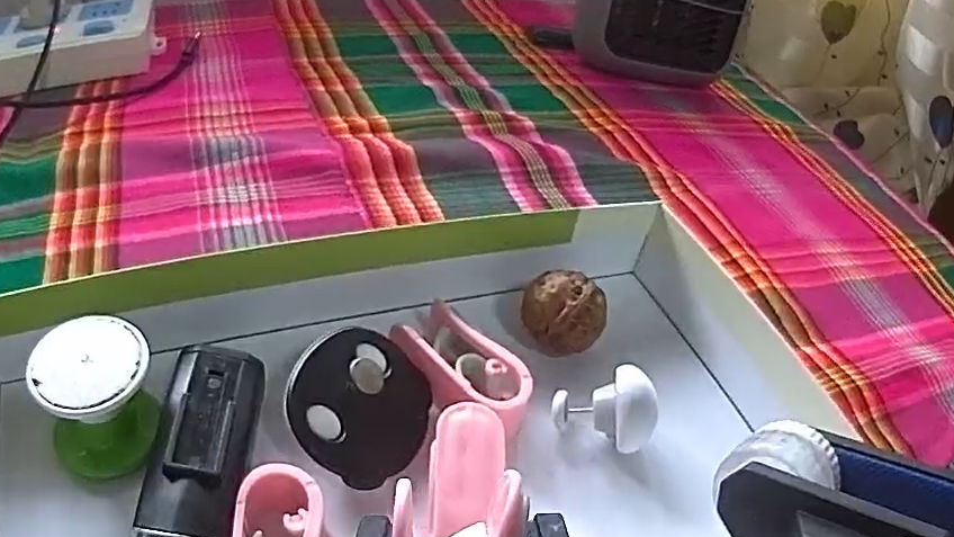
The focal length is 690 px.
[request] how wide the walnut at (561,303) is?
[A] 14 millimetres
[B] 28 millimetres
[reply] [B]
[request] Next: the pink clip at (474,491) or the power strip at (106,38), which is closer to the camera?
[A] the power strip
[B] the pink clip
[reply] [B]
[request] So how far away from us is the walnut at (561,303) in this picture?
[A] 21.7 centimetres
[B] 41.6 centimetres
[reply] [A]
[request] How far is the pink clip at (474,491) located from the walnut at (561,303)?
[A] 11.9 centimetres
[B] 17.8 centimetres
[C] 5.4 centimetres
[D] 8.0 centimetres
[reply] [D]
